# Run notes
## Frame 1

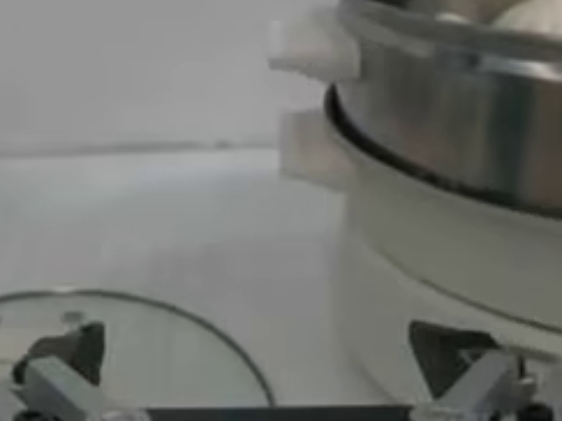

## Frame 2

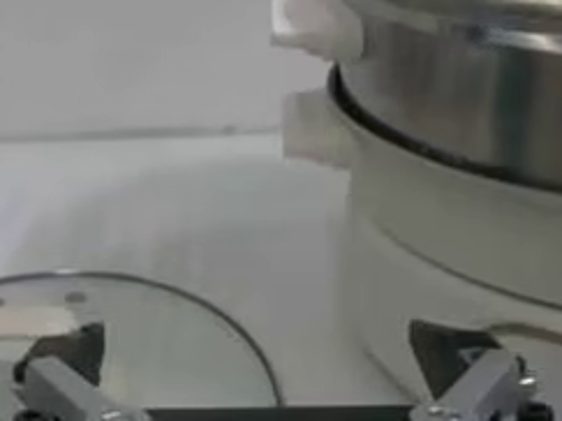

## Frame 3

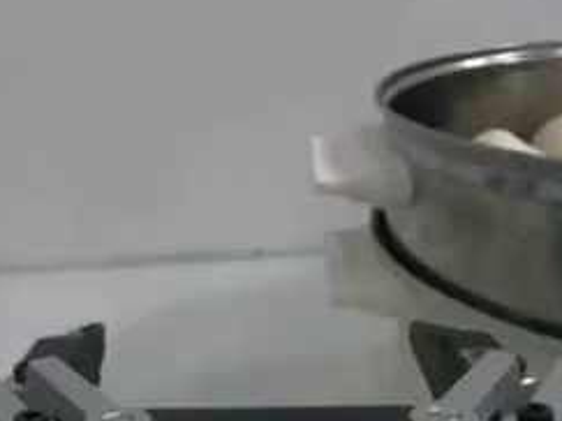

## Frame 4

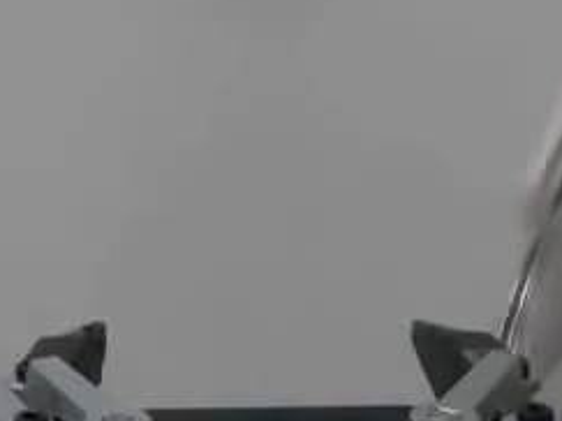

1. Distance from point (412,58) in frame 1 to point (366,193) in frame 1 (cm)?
8.5
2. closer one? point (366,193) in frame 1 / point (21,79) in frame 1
point (366,193) in frame 1
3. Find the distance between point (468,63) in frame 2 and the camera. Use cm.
30.8
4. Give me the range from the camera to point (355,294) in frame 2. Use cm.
44.1
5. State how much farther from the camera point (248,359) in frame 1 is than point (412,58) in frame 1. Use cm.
13.0
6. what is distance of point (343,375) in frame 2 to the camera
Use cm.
43.7
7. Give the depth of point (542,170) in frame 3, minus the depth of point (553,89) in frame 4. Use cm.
-29.9
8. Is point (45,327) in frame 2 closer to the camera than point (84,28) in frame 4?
yes
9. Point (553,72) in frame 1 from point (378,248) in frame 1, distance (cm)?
14.2
